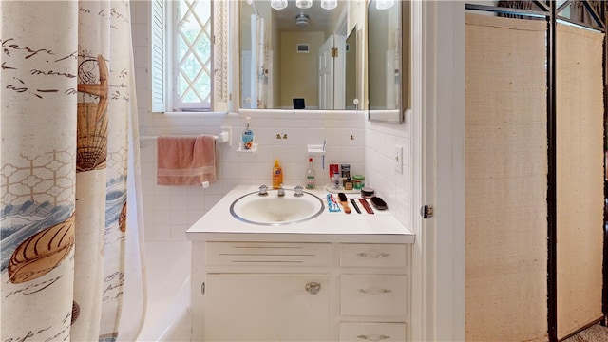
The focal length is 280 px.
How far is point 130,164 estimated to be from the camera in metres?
0.57

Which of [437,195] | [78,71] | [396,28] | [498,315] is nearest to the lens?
[78,71]

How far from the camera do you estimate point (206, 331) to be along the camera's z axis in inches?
39.2

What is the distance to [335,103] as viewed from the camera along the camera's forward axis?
172cm

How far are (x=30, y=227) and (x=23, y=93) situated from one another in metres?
0.17

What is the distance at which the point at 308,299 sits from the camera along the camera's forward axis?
1002mm

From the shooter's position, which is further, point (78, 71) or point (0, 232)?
point (78, 71)

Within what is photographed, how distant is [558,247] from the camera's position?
137 cm

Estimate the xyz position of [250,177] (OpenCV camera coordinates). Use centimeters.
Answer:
(-32, 4, 170)

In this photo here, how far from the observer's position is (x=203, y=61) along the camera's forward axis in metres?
1.64

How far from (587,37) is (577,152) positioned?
0.57 meters

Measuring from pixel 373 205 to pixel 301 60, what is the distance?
100 cm

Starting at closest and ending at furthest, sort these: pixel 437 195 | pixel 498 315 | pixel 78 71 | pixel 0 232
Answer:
pixel 0 232 → pixel 78 71 → pixel 437 195 → pixel 498 315

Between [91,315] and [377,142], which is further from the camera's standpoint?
[377,142]

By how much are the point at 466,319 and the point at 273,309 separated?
870mm

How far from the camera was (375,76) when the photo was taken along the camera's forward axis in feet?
4.51

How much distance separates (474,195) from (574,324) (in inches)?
38.0

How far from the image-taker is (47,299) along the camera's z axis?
37 centimetres

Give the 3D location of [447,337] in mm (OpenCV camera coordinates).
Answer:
(451, 523, 888)

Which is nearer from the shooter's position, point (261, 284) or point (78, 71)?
point (78, 71)

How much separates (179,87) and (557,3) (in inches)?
76.7

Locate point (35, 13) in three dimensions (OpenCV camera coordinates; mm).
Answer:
(-329, -193, 348)

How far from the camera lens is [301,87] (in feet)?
5.64
